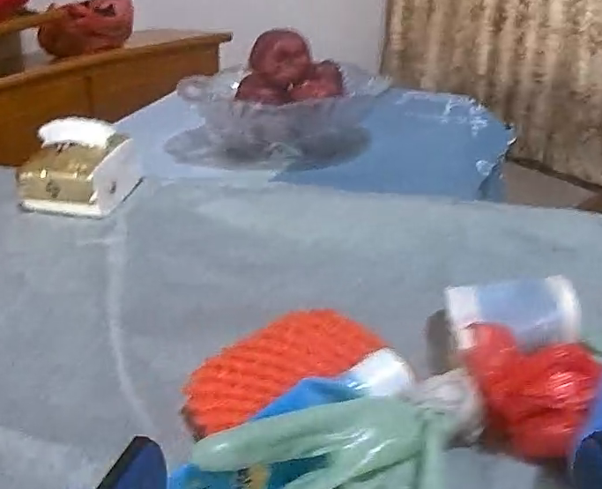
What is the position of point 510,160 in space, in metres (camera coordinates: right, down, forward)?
(0.891, -0.372, 2.183)

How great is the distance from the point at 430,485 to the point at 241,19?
1.96m

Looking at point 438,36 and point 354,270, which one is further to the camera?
point 438,36

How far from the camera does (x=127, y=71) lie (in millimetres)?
1247

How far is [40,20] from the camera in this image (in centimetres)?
109.2

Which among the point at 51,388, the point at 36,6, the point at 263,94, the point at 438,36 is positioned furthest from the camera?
the point at 438,36

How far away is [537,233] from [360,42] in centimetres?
215.5

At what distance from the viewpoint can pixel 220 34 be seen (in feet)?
4.57

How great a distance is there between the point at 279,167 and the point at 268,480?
44.8cm

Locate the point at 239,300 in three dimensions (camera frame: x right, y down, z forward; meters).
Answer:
(-0.043, 0.039, 0.375)

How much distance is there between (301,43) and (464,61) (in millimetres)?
1829

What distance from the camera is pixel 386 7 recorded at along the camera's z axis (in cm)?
238.7

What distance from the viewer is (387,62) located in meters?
2.50

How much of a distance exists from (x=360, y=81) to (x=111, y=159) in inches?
13.94

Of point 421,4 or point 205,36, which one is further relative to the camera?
point 421,4

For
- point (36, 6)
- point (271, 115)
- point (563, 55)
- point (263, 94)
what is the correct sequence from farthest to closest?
1. point (563, 55)
2. point (36, 6)
3. point (263, 94)
4. point (271, 115)

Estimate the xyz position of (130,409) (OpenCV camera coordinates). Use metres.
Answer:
(-0.097, 0.090, 0.283)

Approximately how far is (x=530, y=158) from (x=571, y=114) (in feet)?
0.90

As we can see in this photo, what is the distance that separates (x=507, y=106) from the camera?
6.968ft

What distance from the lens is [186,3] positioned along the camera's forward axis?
1.72 meters

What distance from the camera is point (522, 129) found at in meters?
2.11

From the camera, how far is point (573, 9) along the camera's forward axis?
70.15 inches

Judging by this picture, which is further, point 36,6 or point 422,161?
point 36,6
